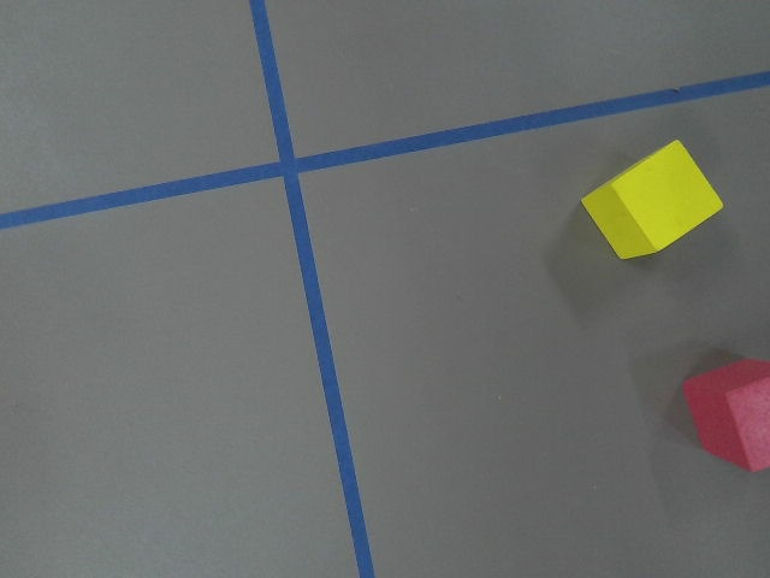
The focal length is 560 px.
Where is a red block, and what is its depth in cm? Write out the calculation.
Position in the image: (728, 397)
Endpoints: (726, 365), (726, 459)
Size in the image = 459 - 365 = 94 px
True size ≈ 6.1 cm
Depth = focal length · true size / size in the image = 560 · 6.1 / 94 = 36.3 cm
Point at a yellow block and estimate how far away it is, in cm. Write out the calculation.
Position in the image: (662, 198)
Endpoints: (629, 167), (675, 239)
Size in the image = √((675 - 629)² + (239 - 167)²) = 85 px
True size ≈ 5.0 cm
Depth = focal length · true size / size in the image = 560 · 5.0 / 85 = 32.9 cm
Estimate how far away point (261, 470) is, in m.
0.373
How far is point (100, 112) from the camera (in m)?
0.373
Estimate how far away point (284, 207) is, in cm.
37.5
